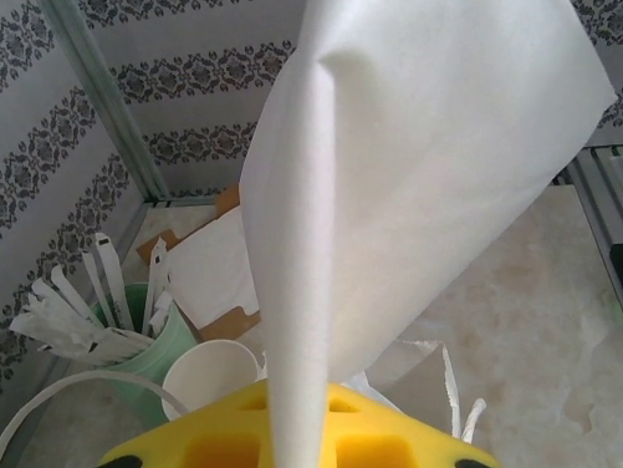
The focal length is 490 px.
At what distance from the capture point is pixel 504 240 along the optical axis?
68.0 cm

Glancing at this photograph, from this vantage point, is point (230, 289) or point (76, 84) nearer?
point (230, 289)

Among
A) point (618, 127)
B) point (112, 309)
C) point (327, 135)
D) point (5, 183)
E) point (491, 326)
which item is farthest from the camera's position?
point (618, 127)

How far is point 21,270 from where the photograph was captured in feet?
2.13

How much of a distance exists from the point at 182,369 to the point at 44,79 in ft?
1.68

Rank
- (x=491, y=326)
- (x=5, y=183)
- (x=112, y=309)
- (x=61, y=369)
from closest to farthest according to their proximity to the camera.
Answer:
(x=112, y=309)
(x=491, y=326)
(x=5, y=183)
(x=61, y=369)

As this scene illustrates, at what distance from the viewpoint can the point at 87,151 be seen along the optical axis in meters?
0.79

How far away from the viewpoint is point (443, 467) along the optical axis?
6.3 centimetres

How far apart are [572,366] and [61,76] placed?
31.32 inches

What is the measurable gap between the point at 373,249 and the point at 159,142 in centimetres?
85.7

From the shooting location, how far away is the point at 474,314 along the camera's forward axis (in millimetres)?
606

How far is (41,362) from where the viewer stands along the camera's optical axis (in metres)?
0.67

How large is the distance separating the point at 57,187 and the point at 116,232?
153mm

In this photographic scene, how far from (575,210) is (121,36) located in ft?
2.37

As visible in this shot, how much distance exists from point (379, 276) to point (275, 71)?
0.71 m

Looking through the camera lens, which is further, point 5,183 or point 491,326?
point 5,183

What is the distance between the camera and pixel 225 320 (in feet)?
1.99

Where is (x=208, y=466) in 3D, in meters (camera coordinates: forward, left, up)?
(0.073, 0.015, -0.035)

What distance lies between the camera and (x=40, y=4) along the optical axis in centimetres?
69.3

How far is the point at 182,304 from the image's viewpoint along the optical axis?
676 millimetres

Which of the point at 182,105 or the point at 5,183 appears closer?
the point at 5,183

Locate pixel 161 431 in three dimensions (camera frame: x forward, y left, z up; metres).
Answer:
(0.071, 0.022, -0.029)

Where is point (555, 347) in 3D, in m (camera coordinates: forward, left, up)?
(0.554, -0.273, -0.127)
